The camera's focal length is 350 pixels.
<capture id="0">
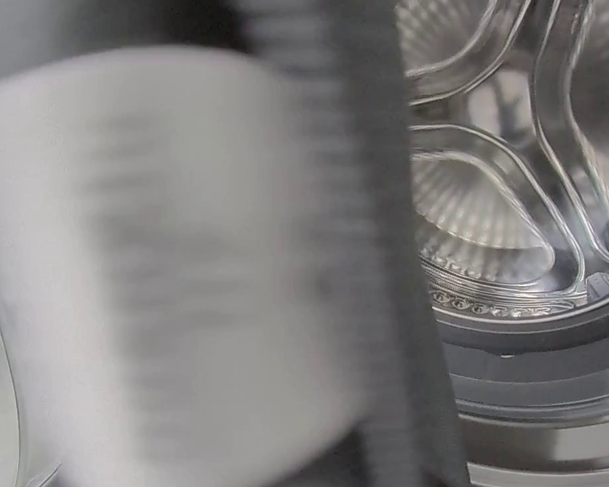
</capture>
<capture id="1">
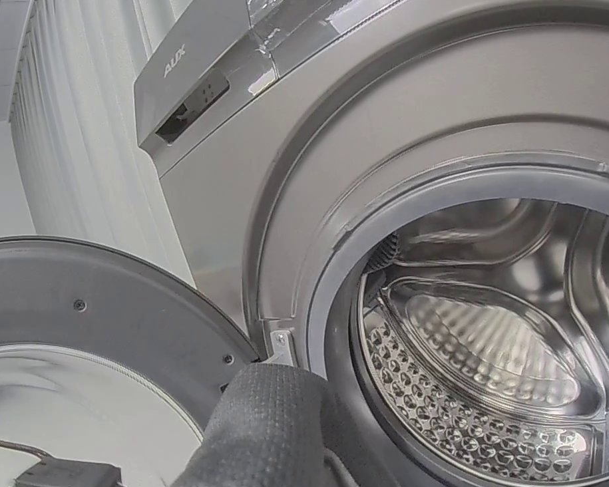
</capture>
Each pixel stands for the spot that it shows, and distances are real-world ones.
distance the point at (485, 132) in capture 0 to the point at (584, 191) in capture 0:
13.5 cm
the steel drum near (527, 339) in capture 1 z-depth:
43.2 cm
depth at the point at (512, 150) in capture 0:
36.5 cm
